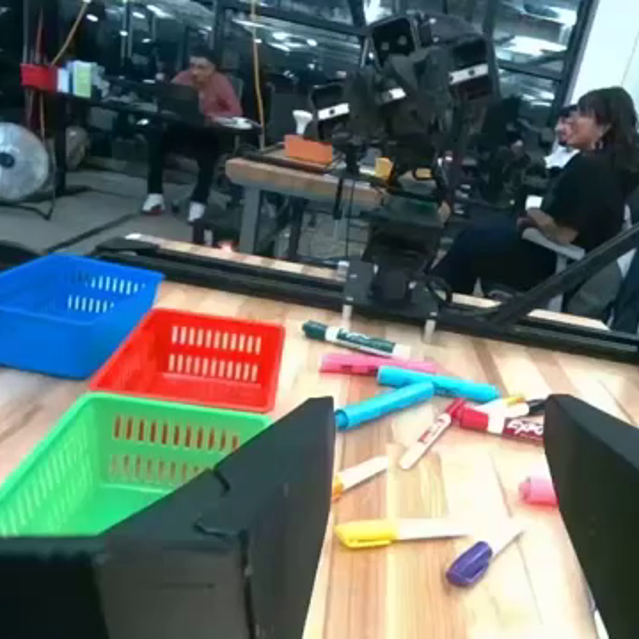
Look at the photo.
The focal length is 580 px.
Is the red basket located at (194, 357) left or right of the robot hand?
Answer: Left
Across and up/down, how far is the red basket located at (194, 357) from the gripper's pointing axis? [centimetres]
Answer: Left 18 centimetres and down 14 centimetres
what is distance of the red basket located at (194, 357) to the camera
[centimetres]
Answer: 50 centimetres
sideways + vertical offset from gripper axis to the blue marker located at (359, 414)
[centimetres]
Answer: Left 4 centimetres and down 18 centimetres
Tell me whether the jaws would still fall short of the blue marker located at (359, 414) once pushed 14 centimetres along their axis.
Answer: Yes
